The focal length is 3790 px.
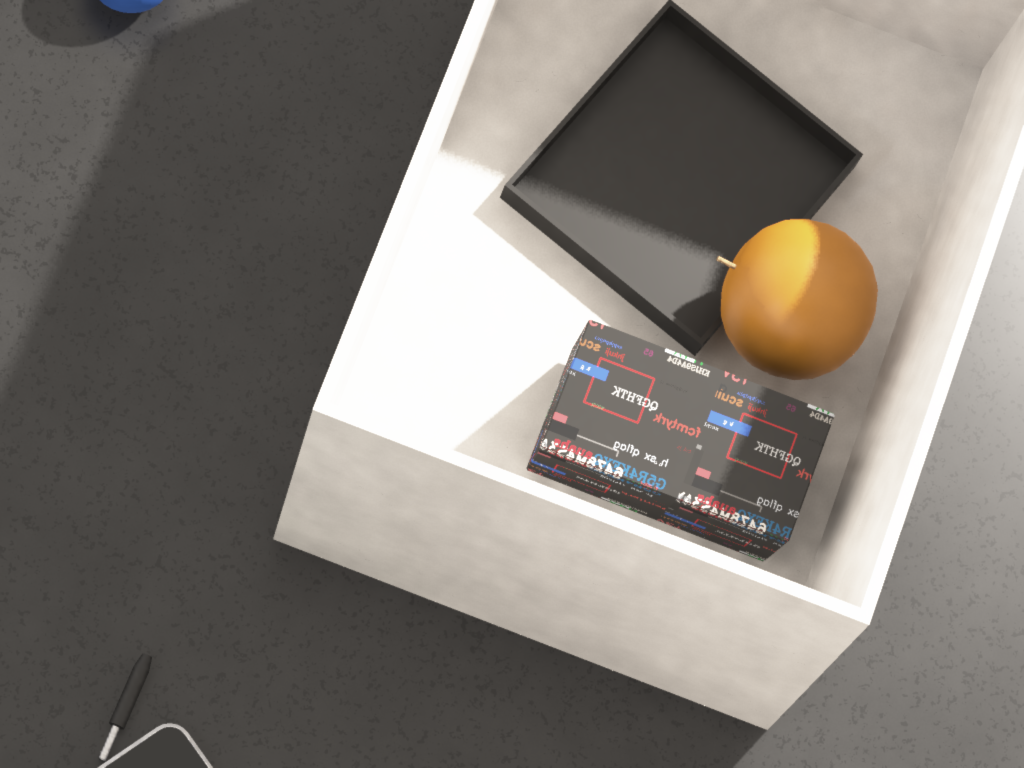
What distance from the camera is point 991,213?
172.9 cm

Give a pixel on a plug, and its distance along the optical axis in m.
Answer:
(126, 702), 1.814 m

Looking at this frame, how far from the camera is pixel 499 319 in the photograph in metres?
1.903

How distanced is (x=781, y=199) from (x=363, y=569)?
294 millimetres

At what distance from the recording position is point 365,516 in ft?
5.799

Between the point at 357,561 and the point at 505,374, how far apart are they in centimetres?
12.8

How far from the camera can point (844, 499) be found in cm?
186.2

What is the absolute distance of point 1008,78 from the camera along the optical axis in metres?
1.858

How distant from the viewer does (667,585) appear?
67.07 inches

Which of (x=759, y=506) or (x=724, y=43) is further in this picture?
(x=724, y=43)

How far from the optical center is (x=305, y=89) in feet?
6.327

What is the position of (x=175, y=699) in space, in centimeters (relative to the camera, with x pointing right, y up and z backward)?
(-16.2, -15.2, -182.6)

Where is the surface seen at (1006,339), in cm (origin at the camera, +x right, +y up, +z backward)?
(25.3, 2.3, -194.1)

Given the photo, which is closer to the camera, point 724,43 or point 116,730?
point 116,730

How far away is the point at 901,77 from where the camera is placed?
6.474 ft

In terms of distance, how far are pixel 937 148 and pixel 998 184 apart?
0.222 m

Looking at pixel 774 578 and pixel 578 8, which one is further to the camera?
pixel 578 8

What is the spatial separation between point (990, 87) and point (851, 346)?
16.4 centimetres
